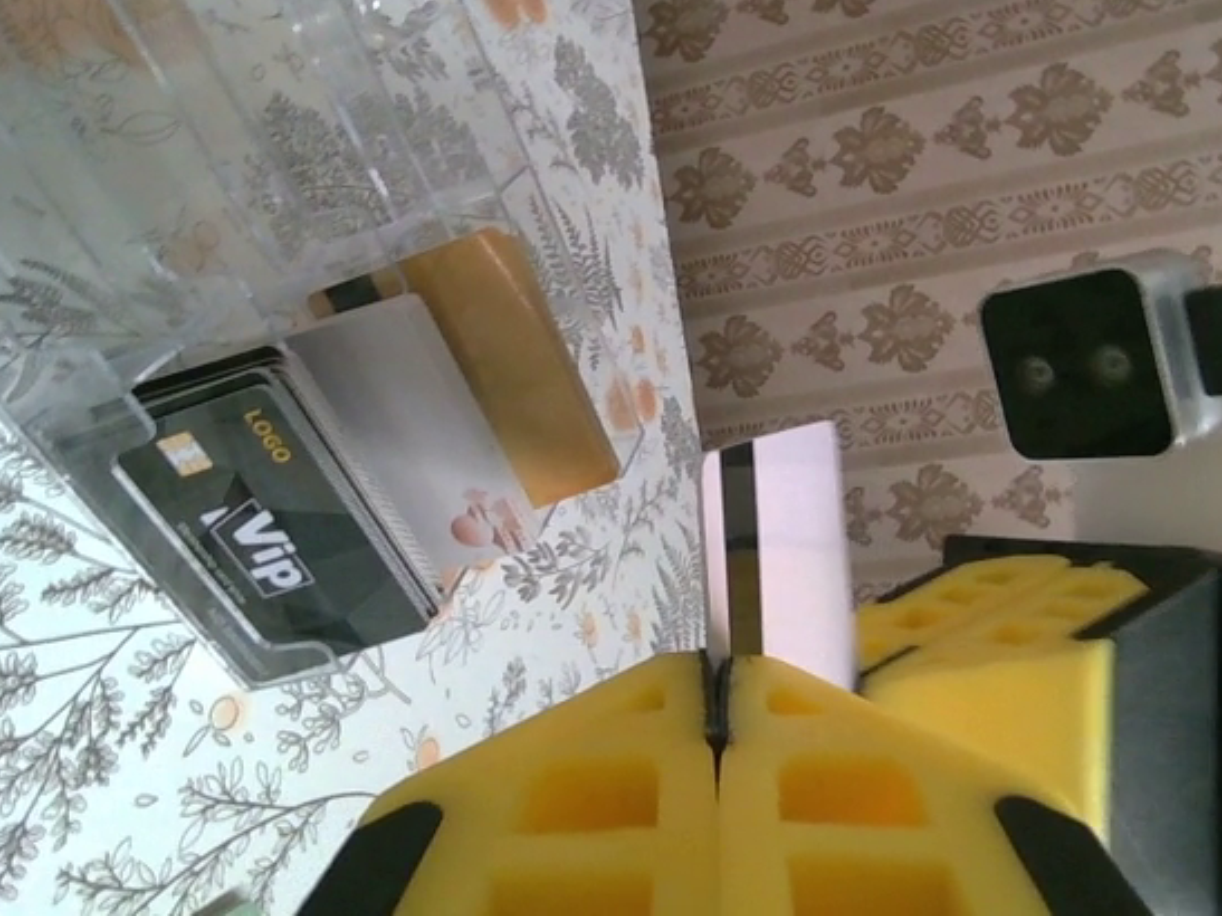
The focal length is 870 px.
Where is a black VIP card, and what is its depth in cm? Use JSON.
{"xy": [231, 474], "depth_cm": 21.2}
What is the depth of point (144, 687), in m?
0.22
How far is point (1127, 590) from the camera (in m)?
0.15
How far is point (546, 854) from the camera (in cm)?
5.7
